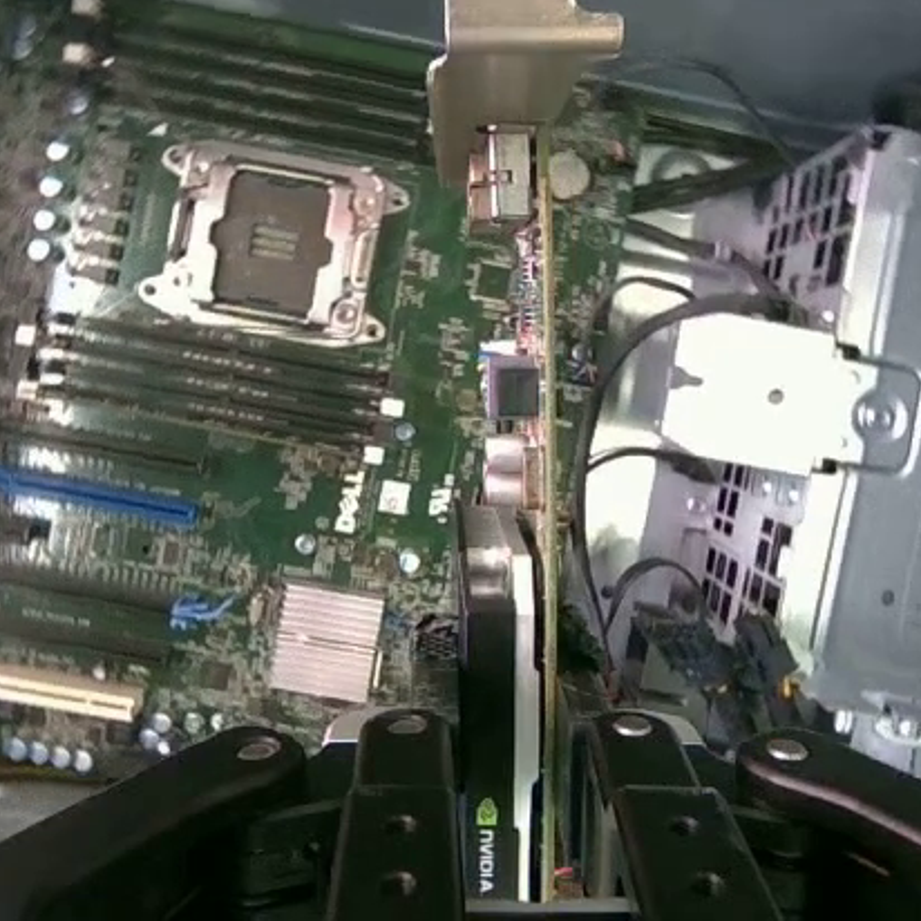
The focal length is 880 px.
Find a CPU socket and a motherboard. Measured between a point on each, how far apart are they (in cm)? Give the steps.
CPU socket: at (273, 229), depth ≈ 36.4 cm
Motherboard: at (209, 352), depth ≈ 36.3 cm
Offset across the image ≈ 5.7 cm
Depth offset = 36.4 - 36.3 = 0.1 cm
Total distance = √(offset across the image² + depth offset²) = √(5.7² + 0.1²) = 5.7 cm
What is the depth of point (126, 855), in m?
0.080
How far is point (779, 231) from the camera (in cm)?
37.0
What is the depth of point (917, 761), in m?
0.282
